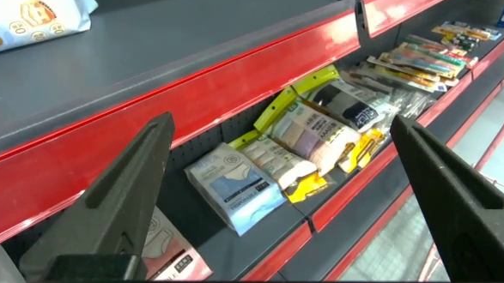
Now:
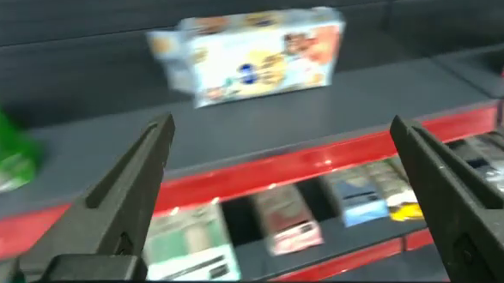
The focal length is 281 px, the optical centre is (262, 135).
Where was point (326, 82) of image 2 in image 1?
[75, 23]
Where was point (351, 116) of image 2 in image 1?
[116, 64]
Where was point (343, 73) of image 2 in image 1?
[121, 11]
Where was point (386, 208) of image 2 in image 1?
[281, 193]
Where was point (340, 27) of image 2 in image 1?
out of view
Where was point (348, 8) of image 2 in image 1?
out of view
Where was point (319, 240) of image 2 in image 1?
[207, 270]
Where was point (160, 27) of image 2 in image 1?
out of view
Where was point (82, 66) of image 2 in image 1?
out of view
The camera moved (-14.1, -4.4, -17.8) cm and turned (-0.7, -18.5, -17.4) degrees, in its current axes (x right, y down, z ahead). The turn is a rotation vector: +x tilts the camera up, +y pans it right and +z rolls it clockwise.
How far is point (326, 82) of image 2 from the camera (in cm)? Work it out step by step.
Same point in image 1: (75, 23)
Lens distortion: small
With the camera's turn undone = (75, 23) rotated by (0.7, 18.5, 17.4) degrees = (220, 1)
Disparity in x = 220 - 326 = -106 px
Pixels from centre = 220 - 262 = -42 px
Depth = (focal length · move right - pixels from centre · move ahead) / disparity = (281 · (-14.1) - (-42) · (-17.8)) / (-106) = (-3962.1 - 747.6) / (-106) = -4709.7 / (-106) = 44.4 cm
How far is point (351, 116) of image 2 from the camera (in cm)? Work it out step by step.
Same point in image 1: (116, 64)
Lens distortion: small
With the camera's turn undone = (116, 64) rotated by (0.7, 18.5, 17.4) degrees = (241, 43)
Disparity in x = 241 - 351 = -110 px
Pixels from centre = 241 - 262 = -21 px
Depth = (focal length · move right - pixels from centre · move ahead) / disparity = (281 · (-14.1) - (-21) · (-17.8)) / (-110) = (-3962.1 - 373.8) / (-110) = -4335.9 / (-110) = 39.4 cm
